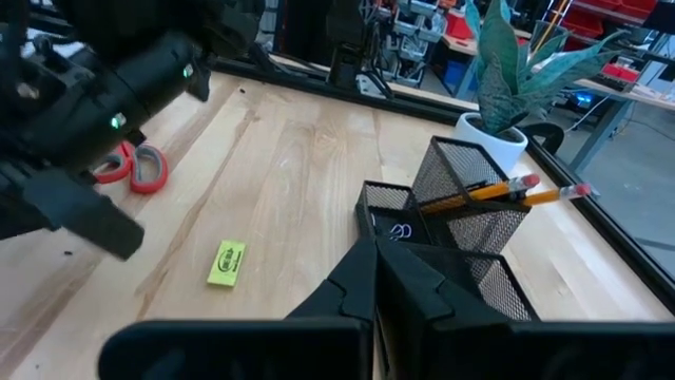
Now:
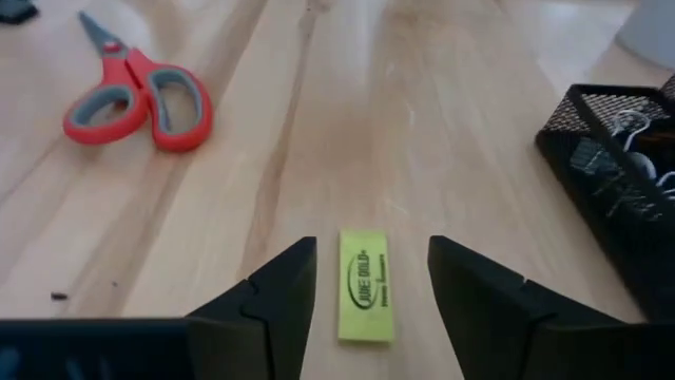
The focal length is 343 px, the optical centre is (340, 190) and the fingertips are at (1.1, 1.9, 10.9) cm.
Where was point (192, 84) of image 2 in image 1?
[158, 157]
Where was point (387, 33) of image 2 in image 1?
[291, 139]
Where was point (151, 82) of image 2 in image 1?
[134, 154]
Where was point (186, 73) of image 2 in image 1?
[155, 150]
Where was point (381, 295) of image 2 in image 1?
[234, 266]
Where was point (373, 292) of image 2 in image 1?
[230, 265]
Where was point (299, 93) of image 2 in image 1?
[223, 168]
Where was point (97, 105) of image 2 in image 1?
[101, 163]
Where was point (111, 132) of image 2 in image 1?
[108, 178]
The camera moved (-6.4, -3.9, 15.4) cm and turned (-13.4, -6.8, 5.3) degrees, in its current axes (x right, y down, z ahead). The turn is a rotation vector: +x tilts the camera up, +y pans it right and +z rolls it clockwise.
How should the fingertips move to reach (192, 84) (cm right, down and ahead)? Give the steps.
Same point in image 1: (158, 157)
Lens distortion: small
Corrected for the turn = (158, 157) rotated by (13.4, 6.8, -5.3) degrees = (195, 92)
Shift in y = 92 - 84 = 8 px, too small to triangulate
Depth ≈ 20.3 cm
Right of the camera = (x - centre x) * depth / focal length = (192 - 340) * 20.3 / 343 = -8.8 cm
Down from the camera = (y - centre y) * depth / focal length = (84 - 190) * 20.3 / 343 = -6.3 cm
Offset = (right, down, depth) - fingertips = (-8.8, -6.3, 20.3) - (1.1, 1.9, 10.9) = (-9.9, -8.2, 9.4) cm
Between the fingers? no
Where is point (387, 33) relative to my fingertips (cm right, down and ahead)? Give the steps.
Same point in image 1: (291, 139)
Lens distortion: small
Corrected for the turn = (291, 139) rotated by (13.4, 6.8, -5.3) degrees = (322, 57)
Shift in x = 322 - 387 = -65 px
Pixels from centre = 322 - 340 = -18 px
Depth = (focal length * move right - pixels from centre * move ahead) / shift = (343 * (-6.4) - (-18) * 15.4) / (-65) = (-2195.2 - (-277.2)) / (-65) = -1918 / (-65) = 29.5 cm
Right of the camera = (x - centre x) * depth / focal length = (387 - 340) * 29.5 / 343 = 4.0 cm
Down from the camera = (y - centre y) * depth / focal length = (33 - 190) * 29.5 / 343 = -13.5 cm
Offset = (right, down, depth) - fingertips = (4.0, -13.5, 29.5) - (1.1, 1.9, 10.9) = (2.9, -15.4, 18.6) cm
Between the fingers? no
